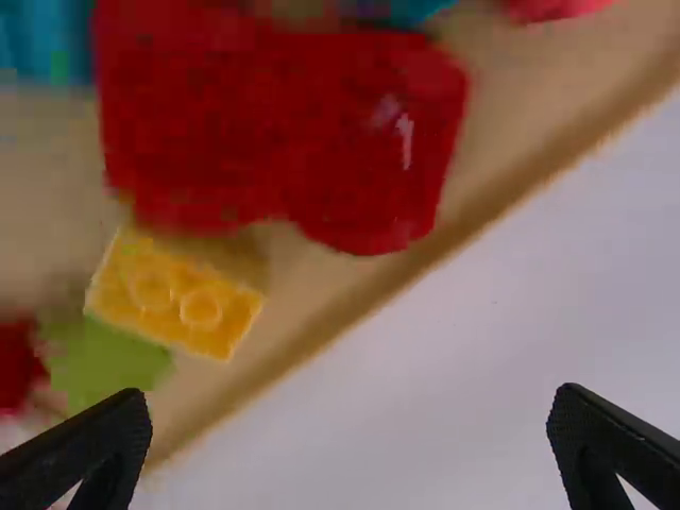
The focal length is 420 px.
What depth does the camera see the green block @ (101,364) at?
5 in.
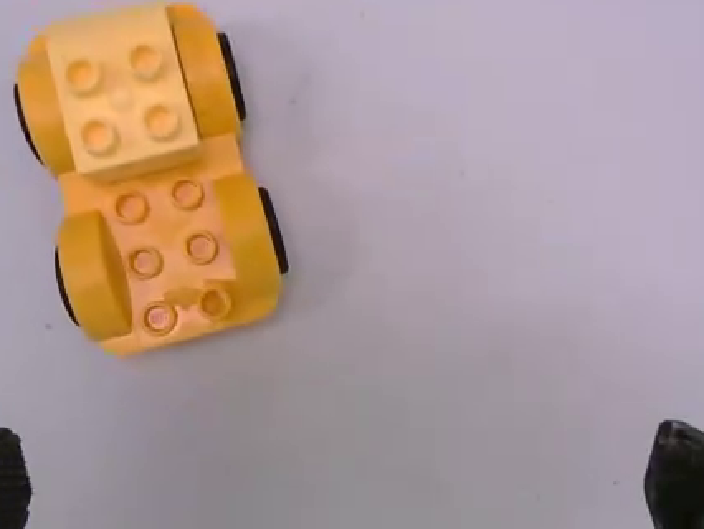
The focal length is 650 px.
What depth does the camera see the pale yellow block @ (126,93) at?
6 in.
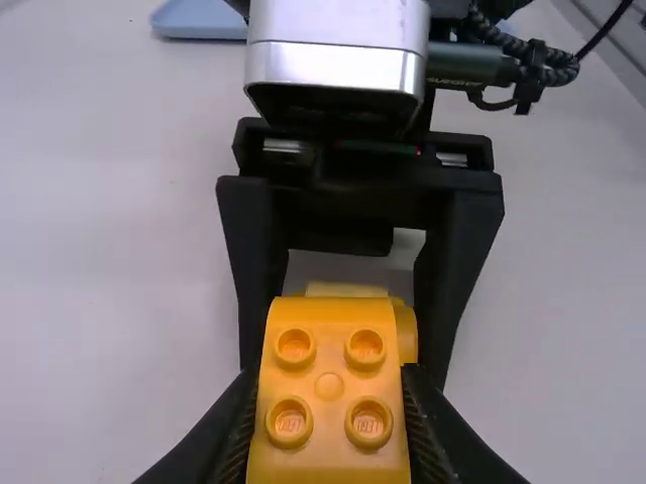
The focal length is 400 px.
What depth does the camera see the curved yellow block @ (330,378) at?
4 in.
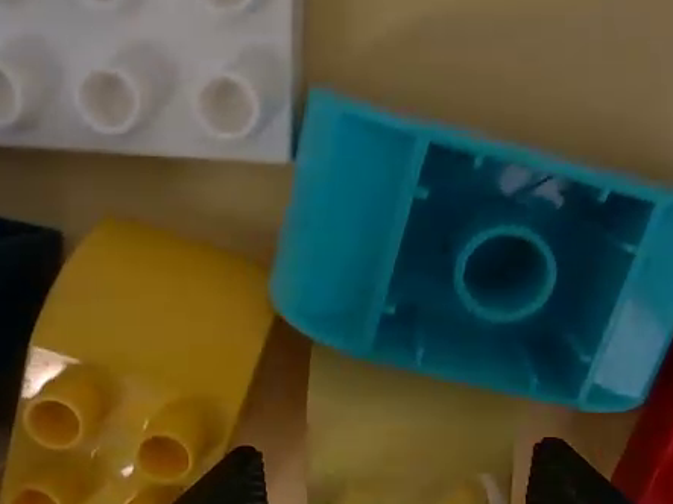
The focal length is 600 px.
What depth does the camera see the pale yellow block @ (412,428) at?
3 in.
